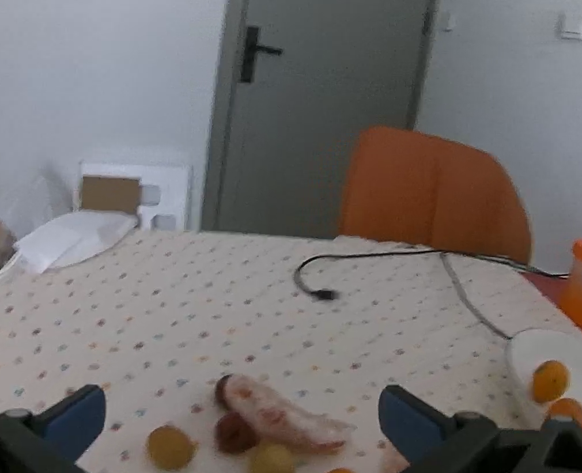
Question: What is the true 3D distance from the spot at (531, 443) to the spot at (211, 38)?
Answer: about 5.5 feet

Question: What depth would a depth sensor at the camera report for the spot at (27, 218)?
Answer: about 4.4 feet

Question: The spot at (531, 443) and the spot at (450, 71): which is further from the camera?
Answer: the spot at (450, 71)

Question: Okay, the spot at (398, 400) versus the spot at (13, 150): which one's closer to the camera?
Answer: the spot at (398, 400)

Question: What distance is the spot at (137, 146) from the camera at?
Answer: about 5.2 feet

